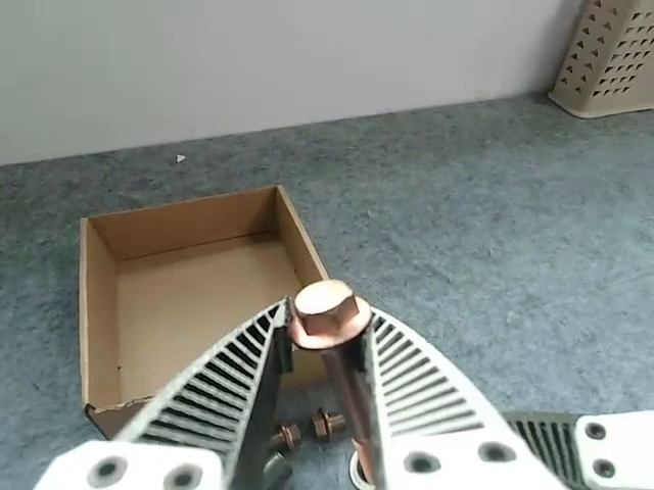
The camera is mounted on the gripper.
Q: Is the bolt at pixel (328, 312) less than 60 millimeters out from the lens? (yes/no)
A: no
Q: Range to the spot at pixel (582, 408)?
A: 314 millimeters
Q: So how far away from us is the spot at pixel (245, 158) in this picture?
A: 477 millimeters
